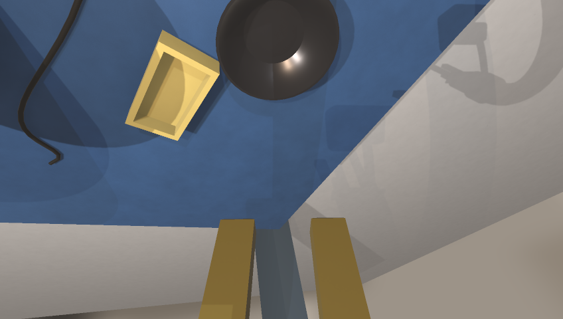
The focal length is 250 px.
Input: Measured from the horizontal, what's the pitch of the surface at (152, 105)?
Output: 0 degrees
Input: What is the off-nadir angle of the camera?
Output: 52 degrees
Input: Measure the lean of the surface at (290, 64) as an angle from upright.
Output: 52 degrees
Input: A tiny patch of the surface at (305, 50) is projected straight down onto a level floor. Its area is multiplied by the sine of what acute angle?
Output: 51 degrees
